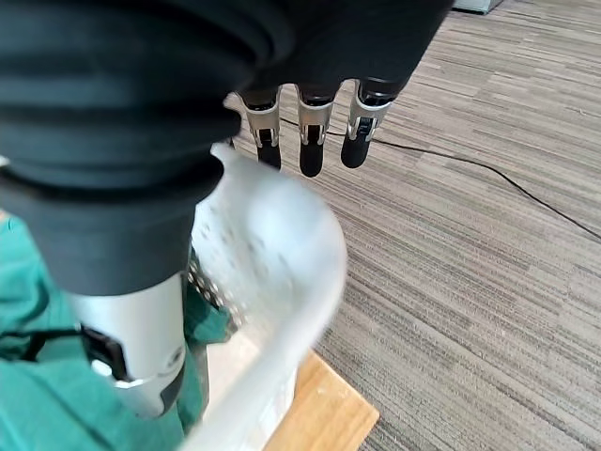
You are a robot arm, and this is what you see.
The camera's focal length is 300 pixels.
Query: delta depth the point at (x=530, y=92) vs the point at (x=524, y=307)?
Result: around 46.6 centimeters
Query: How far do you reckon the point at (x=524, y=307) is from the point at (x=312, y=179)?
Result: around 53.8 centimeters
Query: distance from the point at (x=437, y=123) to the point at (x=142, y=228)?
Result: around 107.8 centimeters
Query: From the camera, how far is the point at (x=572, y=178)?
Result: around 76.9 centimeters
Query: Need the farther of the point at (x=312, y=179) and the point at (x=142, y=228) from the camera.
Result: the point at (x=312, y=179)
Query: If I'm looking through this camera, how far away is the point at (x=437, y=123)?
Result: around 93.4 centimeters
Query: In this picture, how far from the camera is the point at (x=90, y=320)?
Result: around 5.6 centimeters
